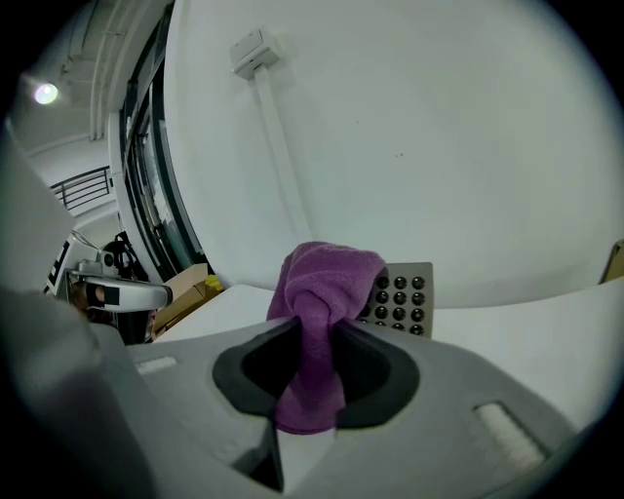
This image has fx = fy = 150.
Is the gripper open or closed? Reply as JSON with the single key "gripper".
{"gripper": "closed"}

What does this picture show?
A wide-angle view from a gripper shows its dark fingers pinching a purple cloth above a white surface, with a grey panel of dark round spots behind it and a white wall beyond.

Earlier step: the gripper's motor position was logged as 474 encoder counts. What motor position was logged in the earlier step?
The logged motor position was 474 encoder counts.

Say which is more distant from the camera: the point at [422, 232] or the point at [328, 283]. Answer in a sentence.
The point at [422, 232] is more distant.

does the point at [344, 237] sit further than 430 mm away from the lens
No.

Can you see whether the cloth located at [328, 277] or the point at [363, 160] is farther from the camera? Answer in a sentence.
The point at [363, 160] is further.

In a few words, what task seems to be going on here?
Picking up or moving a cloth

